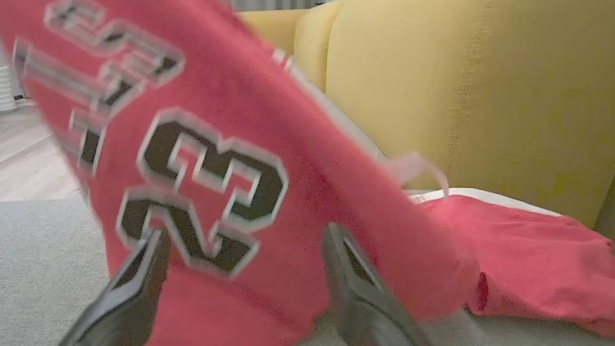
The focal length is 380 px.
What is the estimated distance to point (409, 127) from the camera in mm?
735

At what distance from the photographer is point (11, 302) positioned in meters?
0.245

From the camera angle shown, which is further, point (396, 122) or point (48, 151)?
point (48, 151)

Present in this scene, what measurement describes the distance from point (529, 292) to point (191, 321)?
0.226 metres

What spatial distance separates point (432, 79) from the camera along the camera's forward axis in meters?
0.663

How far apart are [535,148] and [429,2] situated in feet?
0.976

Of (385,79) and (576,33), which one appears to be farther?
(385,79)

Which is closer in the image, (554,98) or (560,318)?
(560,318)

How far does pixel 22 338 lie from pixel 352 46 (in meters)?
1.150

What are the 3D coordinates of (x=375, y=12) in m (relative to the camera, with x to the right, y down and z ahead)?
(0.161, -0.393, 1.005)

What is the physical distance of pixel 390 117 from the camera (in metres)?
0.832

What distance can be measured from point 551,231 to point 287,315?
243mm

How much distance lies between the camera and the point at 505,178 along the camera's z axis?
0.636 meters

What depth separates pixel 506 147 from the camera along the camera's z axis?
0.622 m

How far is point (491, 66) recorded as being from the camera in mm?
586

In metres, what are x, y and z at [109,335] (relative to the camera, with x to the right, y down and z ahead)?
(-0.037, 0.031, 0.064)

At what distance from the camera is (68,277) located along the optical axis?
0.276m

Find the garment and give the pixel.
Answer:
(211, 94)
